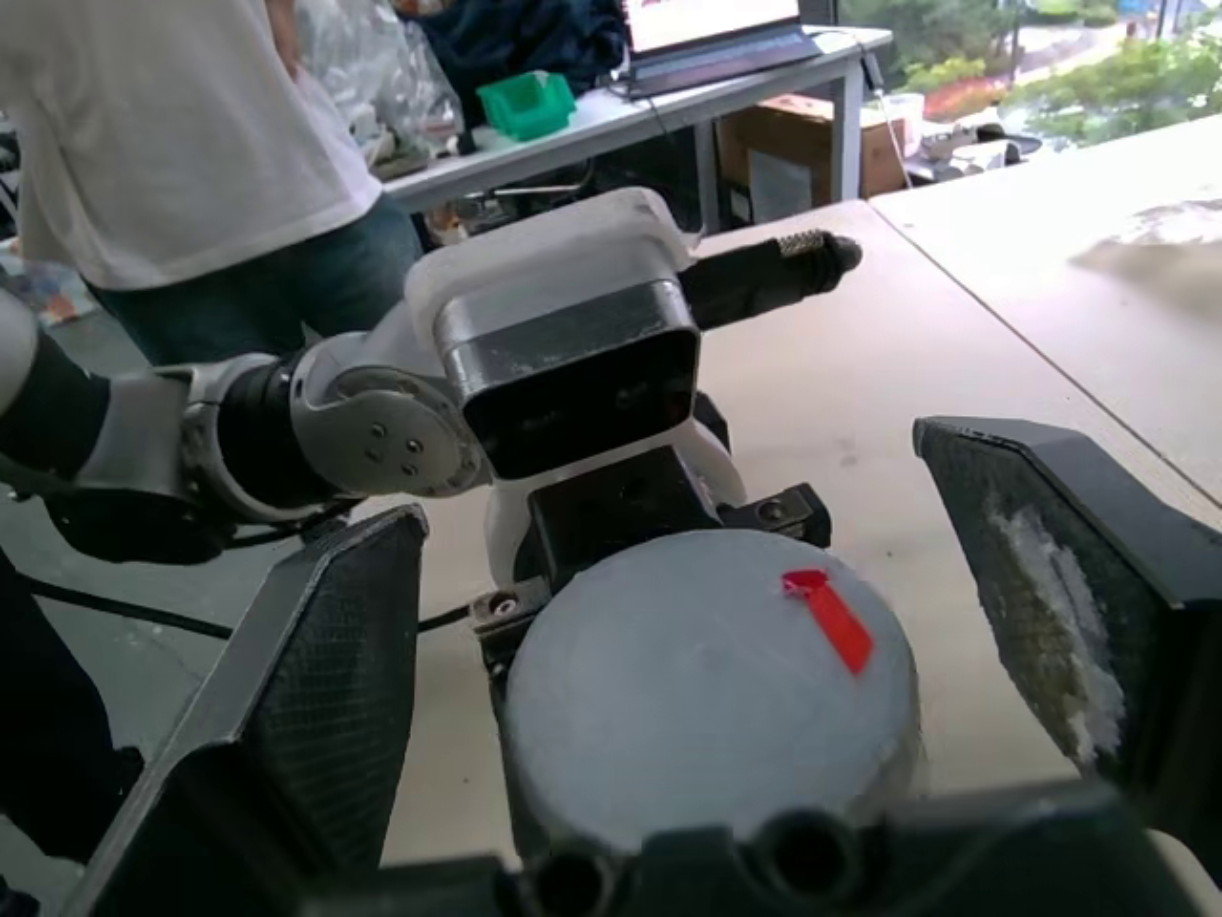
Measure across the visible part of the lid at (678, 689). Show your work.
Real span ≈ 4.8 cm
Endpoints: (505, 709), (913, 664)
Span in pixels = sqrt((913 - 505)^2 + (709 - 664)^2) = 410 px
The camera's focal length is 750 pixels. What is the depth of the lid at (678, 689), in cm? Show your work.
Distance = focal length * real span / span in pixels = 750 * 4.8 / 410 = 8.8 cm
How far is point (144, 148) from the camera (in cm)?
87.4
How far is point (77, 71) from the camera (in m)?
0.84
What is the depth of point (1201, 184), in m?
0.49
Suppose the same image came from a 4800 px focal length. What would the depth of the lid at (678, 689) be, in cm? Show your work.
Distance = focal length * real span / span in pixels = 4800 * 4.8 / 410 = 56.2 cm
